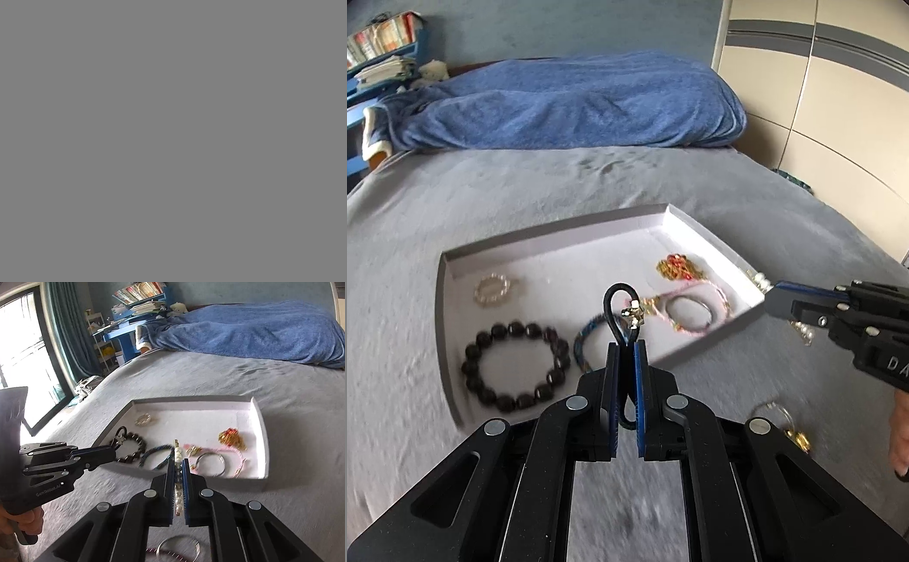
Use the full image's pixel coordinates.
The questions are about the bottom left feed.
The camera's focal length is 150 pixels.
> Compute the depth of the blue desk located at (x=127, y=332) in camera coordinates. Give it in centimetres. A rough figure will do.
It's about 130 cm away.
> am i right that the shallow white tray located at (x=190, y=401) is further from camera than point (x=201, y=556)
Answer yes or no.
yes
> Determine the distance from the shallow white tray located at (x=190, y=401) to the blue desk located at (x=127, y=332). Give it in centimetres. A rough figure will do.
Looks like 140 cm.
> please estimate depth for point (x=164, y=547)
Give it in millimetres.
The camera is 132 mm from point (x=164, y=547).
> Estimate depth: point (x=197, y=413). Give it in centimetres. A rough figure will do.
Somewhere near 32 cm.
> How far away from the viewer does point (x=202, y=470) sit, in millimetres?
Looks like 211 mm.
